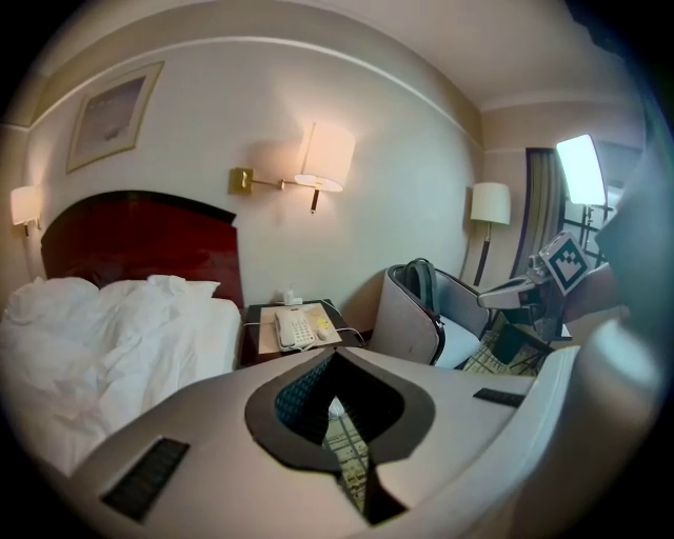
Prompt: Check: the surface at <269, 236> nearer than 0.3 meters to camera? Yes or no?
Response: no

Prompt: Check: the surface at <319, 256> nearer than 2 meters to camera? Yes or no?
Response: yes

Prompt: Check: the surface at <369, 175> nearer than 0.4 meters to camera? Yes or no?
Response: no

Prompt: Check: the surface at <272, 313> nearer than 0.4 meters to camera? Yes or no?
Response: no

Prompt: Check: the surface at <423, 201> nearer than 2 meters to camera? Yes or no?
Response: yes

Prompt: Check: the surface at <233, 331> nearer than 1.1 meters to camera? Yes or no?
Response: yes

